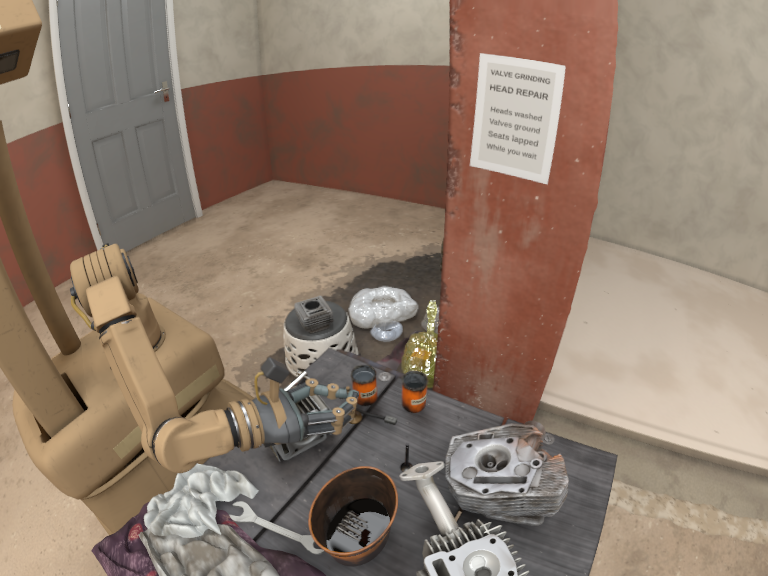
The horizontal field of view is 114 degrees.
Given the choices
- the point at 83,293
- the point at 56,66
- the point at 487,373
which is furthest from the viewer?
the point at 56,66

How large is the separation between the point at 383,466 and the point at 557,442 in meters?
0.29

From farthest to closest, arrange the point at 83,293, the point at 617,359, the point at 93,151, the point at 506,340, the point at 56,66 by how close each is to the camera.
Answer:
the point at 93,151, the point at 56,66, the point at 617,359, the point at 506,340, the point at 83,293

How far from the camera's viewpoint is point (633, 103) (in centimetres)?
167.8

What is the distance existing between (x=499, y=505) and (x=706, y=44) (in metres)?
2.38

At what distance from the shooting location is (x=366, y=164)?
9.346ft

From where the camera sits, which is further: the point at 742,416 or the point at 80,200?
the point at 80,200

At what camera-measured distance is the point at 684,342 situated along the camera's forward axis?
1.33m

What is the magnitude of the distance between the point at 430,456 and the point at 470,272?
38.8 centimetres

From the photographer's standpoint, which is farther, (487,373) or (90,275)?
(487,373)

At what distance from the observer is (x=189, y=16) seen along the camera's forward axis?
6.991ft

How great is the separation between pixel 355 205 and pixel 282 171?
102.8 cm

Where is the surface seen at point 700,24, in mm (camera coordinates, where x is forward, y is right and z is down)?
(1220, 1682, -1401)

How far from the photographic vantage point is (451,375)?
97.0 cm

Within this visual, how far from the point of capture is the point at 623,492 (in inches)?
34.07

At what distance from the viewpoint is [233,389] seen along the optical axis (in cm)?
95.9

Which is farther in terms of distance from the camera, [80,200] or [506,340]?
[80,200]

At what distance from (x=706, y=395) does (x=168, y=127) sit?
3.37 metres

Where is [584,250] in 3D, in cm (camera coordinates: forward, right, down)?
(63.9, 36.5, -6.8)

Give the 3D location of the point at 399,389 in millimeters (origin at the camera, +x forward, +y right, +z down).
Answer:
(698, 29, 187)

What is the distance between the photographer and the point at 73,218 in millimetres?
1939

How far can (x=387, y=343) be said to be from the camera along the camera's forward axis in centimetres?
149.1

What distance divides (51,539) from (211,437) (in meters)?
1.06
